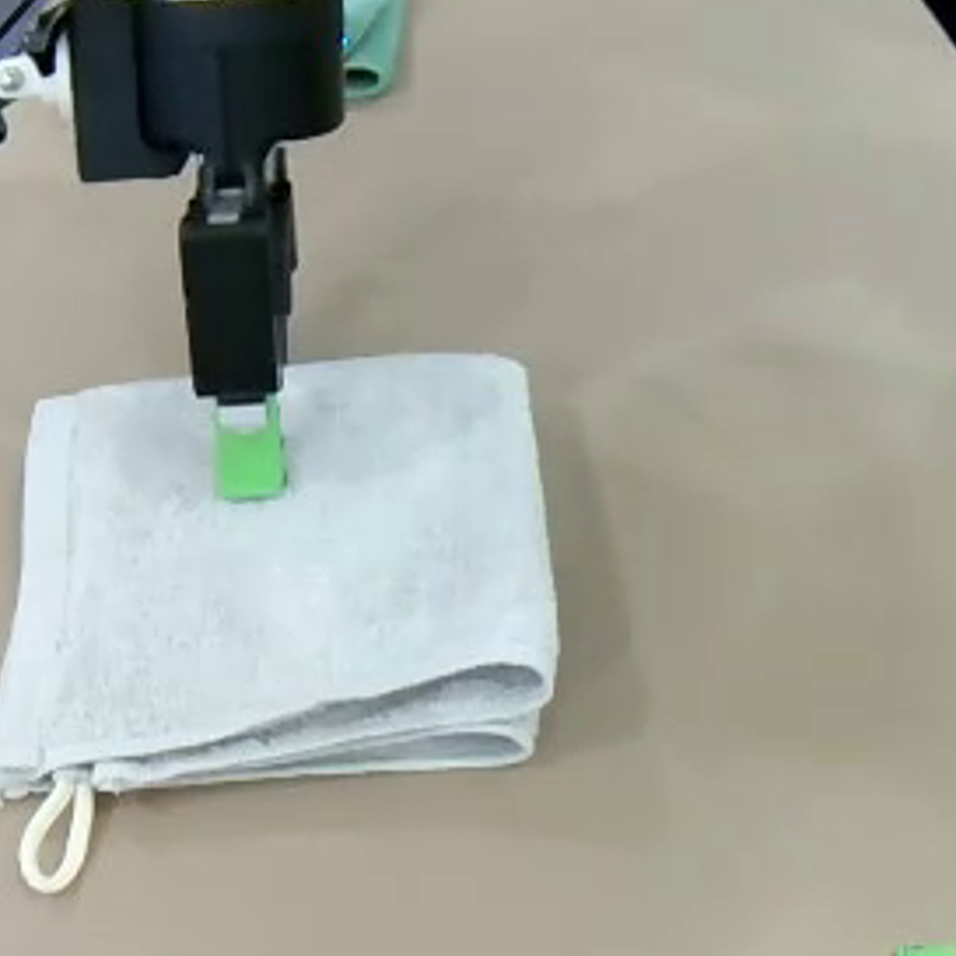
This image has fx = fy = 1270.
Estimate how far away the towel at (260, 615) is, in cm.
44.0
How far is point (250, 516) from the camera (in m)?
0.45
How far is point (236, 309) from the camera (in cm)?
38.0
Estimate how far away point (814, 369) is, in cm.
51.0
